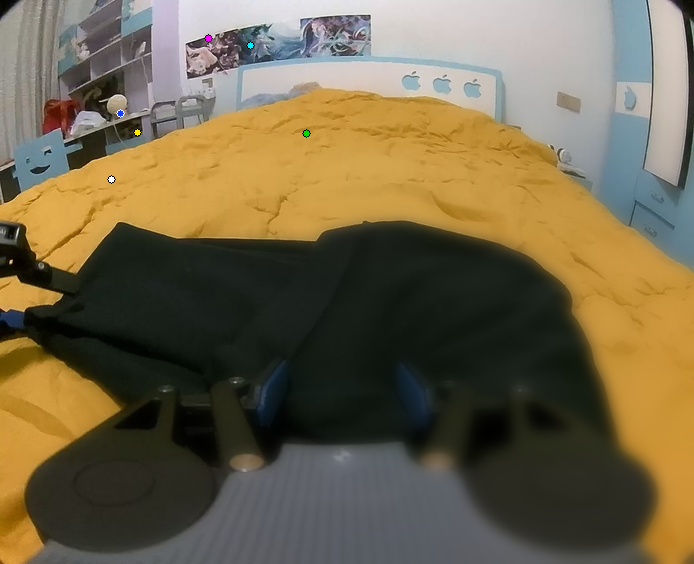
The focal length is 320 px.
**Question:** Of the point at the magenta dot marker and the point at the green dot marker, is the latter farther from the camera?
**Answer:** No

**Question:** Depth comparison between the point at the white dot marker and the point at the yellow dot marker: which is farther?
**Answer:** The point at the yellow dot marker is the farther one.

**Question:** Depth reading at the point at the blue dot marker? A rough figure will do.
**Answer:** It's about 1.5 m away.

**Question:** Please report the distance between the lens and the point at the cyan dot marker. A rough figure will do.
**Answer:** It's roughly 1.6 m from the lens.

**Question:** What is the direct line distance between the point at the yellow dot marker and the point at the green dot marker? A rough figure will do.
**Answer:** Straight line: 1.3 m.

